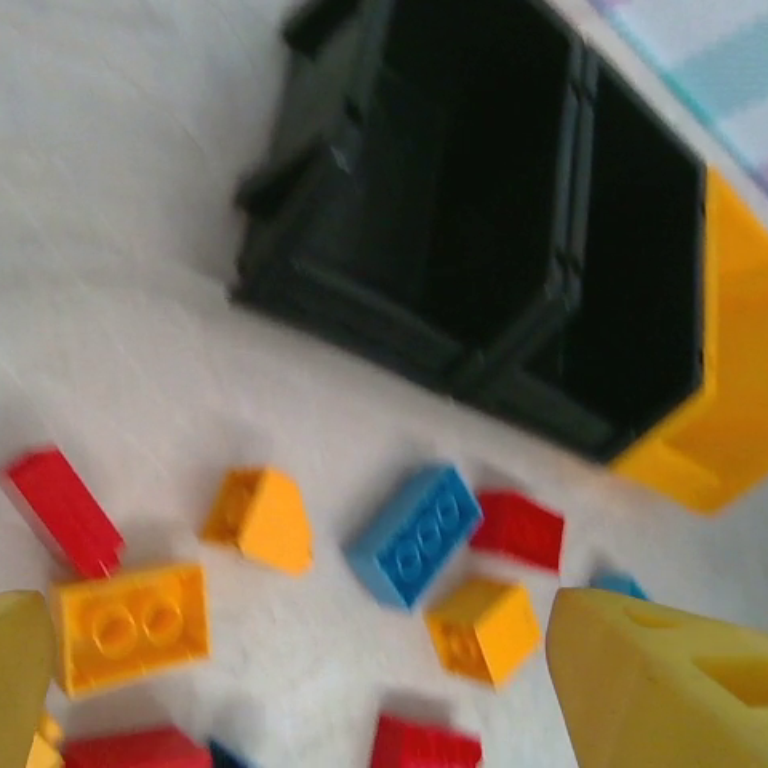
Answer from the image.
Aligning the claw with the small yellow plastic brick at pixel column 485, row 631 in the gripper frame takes 0.084 m right and 0.146 m down.
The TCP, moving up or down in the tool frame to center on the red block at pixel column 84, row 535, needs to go 0.050 m down.
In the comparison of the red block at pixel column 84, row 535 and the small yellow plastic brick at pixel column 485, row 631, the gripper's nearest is the red block.
